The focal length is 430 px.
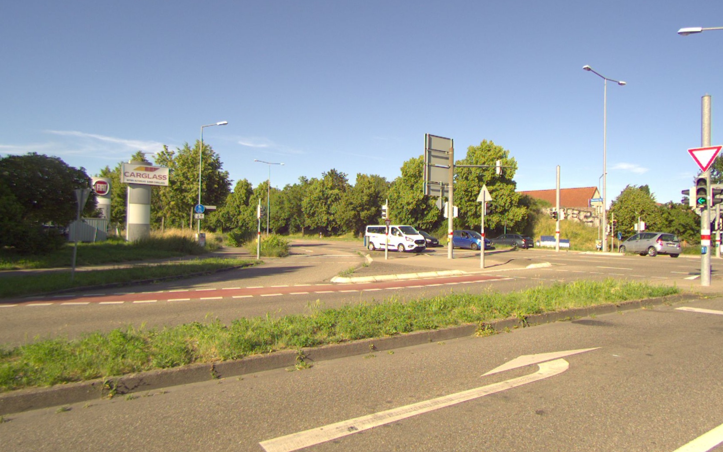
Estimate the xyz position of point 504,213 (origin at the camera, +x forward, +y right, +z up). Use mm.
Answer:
(53298, 17349, 1459)

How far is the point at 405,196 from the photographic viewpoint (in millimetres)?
59203

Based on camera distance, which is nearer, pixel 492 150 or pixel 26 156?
pixel 26 156

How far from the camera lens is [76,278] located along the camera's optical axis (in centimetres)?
1242

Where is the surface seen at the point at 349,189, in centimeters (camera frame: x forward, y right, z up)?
(7317, -206, 587)

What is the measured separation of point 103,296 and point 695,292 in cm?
1451

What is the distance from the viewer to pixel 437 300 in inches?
304

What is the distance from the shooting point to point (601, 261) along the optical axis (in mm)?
21525

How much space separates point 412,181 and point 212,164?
115 feet

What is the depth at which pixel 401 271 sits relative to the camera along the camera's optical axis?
52.3ft

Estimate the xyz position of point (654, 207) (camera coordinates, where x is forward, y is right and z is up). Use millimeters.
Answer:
(62262, 40761, 2511)

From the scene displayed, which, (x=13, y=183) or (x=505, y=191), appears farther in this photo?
(x=505, y=191)

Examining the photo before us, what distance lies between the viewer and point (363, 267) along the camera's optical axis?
16.8m

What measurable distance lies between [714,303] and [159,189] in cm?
3920

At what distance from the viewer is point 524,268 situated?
59.8ft

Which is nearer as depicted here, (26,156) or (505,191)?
(26,156)

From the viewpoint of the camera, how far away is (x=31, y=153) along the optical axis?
19.3m

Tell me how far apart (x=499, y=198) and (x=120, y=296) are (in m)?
47.8

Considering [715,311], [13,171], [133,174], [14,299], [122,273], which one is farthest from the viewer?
[133,174]

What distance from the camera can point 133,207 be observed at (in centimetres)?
3178

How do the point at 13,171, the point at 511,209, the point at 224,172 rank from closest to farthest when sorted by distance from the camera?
1. the point at 13,171
2. the point at 224,172
3. the point at 511,209

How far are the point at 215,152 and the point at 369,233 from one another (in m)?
14.3

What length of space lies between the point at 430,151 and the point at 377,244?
33.3 ft
